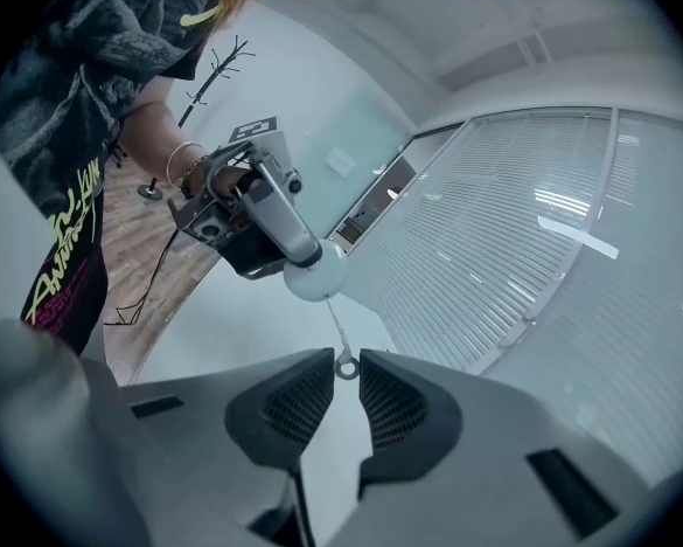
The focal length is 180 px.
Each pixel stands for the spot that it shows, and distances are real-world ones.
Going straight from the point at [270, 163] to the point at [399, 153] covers 82.7 in.
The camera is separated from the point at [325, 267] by 5.3 in.
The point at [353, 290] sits 39.8 in from the camera.
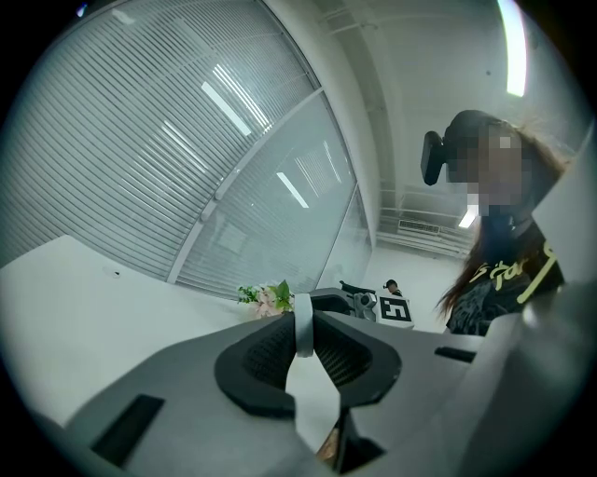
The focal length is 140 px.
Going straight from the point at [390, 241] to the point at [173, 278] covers 144.8 in.
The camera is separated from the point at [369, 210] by 85.4 in.
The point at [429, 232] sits 96.7 in from the camera.
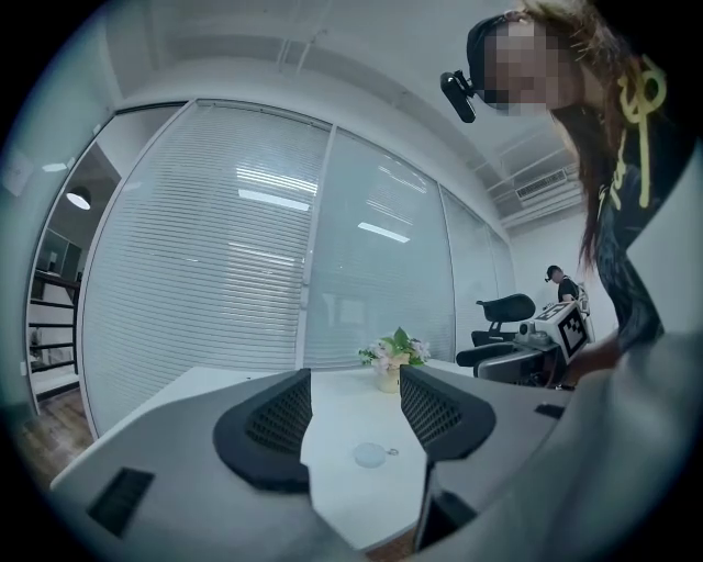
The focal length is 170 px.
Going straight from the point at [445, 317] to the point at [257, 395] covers 47.9 in.
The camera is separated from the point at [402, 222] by 40.3 in.
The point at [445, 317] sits 41.5 in from the camera.
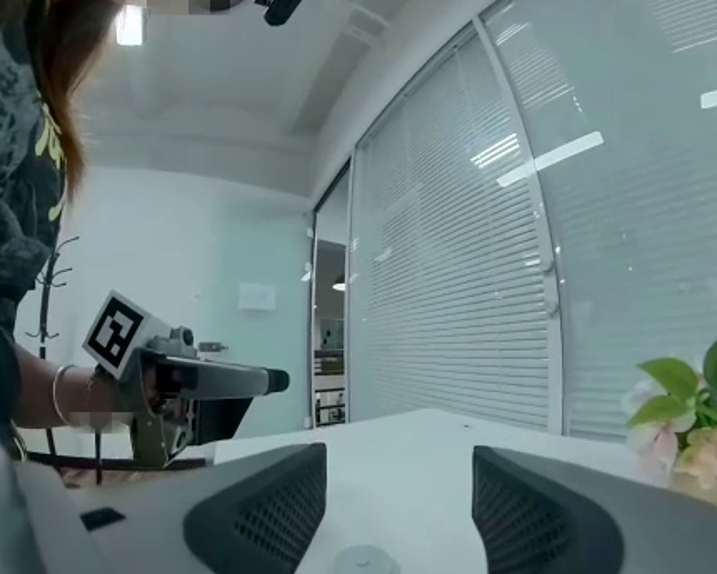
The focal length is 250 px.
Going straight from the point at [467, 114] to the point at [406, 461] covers 41.6 in.
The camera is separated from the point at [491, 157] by 26.5 in.
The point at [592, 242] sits 15.4 in from the camera.
